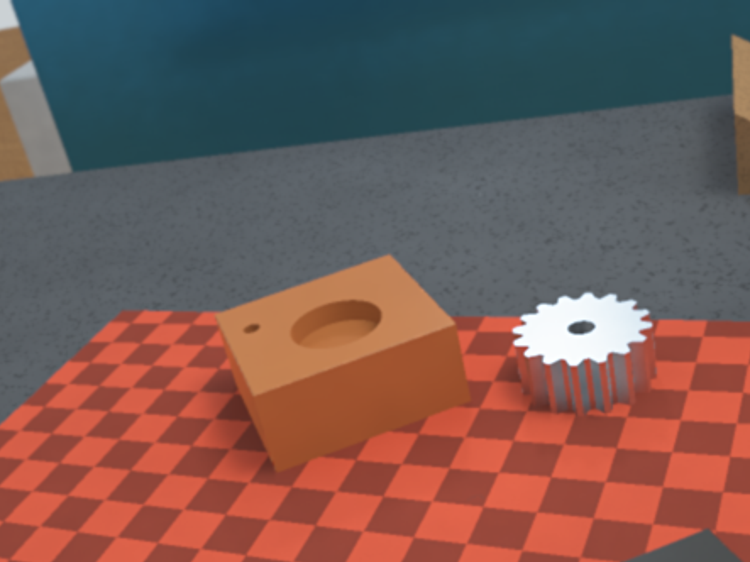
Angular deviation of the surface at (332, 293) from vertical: 89 deg
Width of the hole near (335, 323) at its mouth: 1.4 in
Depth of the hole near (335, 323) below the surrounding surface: 0.3 in
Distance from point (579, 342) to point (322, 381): 3.5 in
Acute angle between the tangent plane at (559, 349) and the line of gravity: 90 deg
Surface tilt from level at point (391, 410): 90 deg
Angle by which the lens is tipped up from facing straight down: 64 deg
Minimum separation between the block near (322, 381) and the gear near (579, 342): 0.7 in
